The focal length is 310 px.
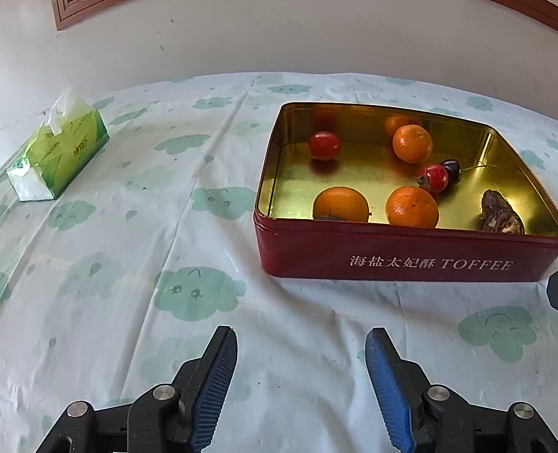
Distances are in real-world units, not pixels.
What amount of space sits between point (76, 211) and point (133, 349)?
0.190m

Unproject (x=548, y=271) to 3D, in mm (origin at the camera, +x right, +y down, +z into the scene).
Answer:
(233, 33, 185)

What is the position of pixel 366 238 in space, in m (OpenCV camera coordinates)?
(0.050, 0.007, 0.170)

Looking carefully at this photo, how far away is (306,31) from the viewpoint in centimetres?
56.3

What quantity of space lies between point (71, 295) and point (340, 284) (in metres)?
0.211

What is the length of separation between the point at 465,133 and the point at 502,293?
19.1 centimetres

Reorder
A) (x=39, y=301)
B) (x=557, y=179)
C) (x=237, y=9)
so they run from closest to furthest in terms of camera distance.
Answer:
(x=39, y=301) → (x=557, y=179) → (x=237, y=9)

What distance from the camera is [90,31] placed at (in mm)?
582

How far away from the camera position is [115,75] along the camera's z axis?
26.49 inches

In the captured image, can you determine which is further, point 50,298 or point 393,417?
point 50,298

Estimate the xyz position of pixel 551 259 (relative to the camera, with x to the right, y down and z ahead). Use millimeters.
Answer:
(207, 19, 162)

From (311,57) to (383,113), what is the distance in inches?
16.04

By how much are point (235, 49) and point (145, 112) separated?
0.968ft

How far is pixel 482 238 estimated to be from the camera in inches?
6.25

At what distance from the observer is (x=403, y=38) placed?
1.744 feet

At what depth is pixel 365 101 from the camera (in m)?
0.415

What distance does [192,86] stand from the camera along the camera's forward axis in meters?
0.500

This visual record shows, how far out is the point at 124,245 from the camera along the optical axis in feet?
0.774

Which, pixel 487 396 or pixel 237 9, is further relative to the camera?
pixel 237 9

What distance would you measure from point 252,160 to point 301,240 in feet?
0.522

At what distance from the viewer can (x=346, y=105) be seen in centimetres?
29.0

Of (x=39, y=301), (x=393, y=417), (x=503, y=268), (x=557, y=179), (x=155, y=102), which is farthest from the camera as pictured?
(x=155, y=102)

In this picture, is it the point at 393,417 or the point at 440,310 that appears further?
the point at 440,310
